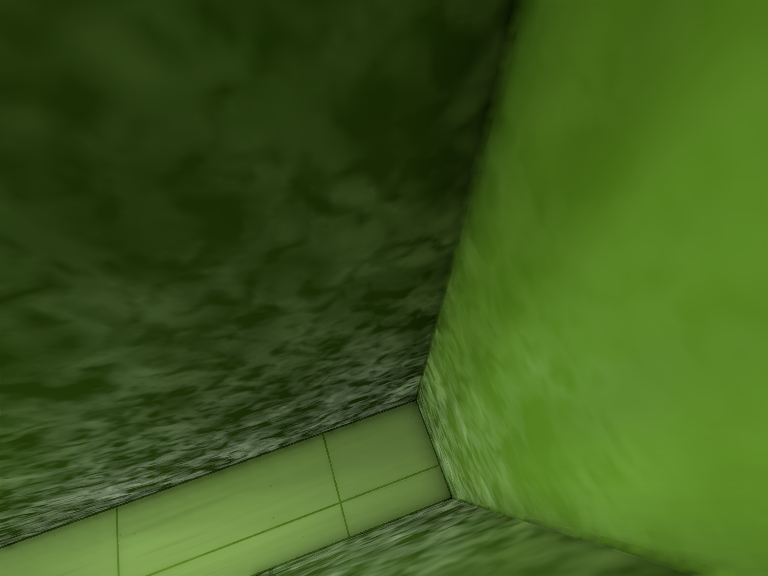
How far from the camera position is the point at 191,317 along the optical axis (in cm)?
24.9

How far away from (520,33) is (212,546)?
2.846 ft

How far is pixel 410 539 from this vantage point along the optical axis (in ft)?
1.454

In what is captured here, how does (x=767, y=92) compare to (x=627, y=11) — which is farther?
(x=627, y=11)

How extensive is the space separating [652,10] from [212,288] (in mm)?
222

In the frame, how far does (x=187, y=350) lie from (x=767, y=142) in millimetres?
311

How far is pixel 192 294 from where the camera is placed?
0.746ft

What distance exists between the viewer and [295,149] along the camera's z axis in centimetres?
16.2

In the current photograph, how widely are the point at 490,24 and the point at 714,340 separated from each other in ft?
0.413

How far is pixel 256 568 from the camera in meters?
0.690

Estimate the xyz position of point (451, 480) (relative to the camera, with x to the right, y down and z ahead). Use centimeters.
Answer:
(11.6, 33.1, 67.7)

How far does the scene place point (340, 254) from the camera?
9.54 inches

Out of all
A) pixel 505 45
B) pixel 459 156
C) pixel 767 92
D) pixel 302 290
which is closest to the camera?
pixel 767 92

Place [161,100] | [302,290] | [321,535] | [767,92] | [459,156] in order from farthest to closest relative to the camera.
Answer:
[321,535] > [302,290] > [459,156] > [161,100] > [767,92]

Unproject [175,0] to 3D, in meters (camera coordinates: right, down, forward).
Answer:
(-0.056, -0.078, 0.106)

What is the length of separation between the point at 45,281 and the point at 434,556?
1.057ft

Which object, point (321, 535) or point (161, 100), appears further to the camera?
point (321, 535)

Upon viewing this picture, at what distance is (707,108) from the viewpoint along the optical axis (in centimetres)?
9.0

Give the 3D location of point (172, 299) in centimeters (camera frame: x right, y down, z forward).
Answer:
(-12.1, 0.7, 22.5)

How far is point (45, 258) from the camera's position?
169mm

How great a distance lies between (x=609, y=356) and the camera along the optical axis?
152 millimetres

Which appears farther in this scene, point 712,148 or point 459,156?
point 459,156

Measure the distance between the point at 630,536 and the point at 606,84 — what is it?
0.614ft
